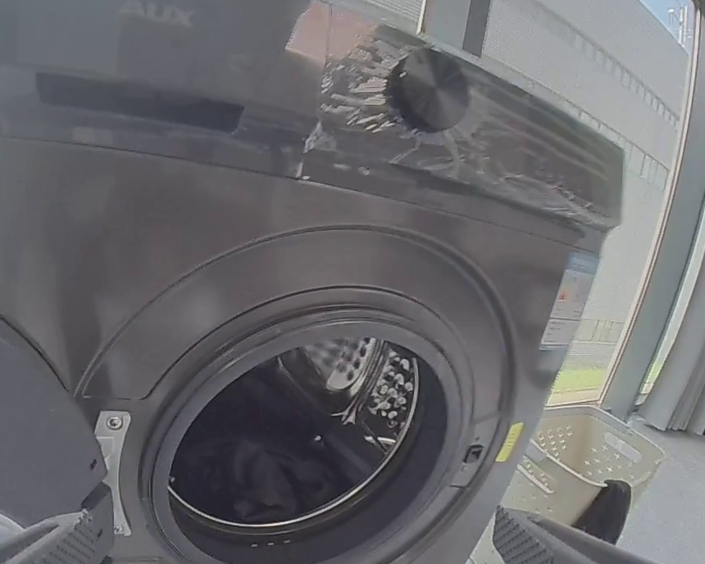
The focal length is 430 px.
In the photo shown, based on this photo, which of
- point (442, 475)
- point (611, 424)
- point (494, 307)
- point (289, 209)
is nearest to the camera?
point (289, 209)

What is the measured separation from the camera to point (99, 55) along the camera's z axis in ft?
0.628

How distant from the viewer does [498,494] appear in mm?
524

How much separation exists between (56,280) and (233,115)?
0.490 ft

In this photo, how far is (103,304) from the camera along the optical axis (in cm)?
24.1

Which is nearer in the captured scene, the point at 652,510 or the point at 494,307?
the point at 494,307

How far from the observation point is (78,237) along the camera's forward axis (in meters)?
0.222

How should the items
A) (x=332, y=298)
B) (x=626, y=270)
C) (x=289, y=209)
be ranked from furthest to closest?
(x=626, y=270) > (x=332, y=298) > (x=289, y=209)

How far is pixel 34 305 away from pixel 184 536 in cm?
25.3

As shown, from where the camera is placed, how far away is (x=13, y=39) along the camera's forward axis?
6.56 inches

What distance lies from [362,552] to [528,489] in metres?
0.470

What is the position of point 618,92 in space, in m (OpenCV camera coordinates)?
(0.942, -0.658, 1.323)

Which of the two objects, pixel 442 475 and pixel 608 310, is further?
pixel 608 310

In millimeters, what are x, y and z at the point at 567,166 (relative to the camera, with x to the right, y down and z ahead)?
(205, -109, 384)

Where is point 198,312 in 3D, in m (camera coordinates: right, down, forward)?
(-0.104, 0.021, 0.276)

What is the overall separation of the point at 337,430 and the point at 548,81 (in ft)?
3.655

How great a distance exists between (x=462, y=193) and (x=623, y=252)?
166.6cm

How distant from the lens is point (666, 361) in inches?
73.77

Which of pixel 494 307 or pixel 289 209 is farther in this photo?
pixel 494 307

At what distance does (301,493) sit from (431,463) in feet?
0.603

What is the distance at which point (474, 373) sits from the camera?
425 millimetres

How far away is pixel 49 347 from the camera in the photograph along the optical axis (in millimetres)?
231

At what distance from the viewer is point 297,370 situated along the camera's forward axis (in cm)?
66.3
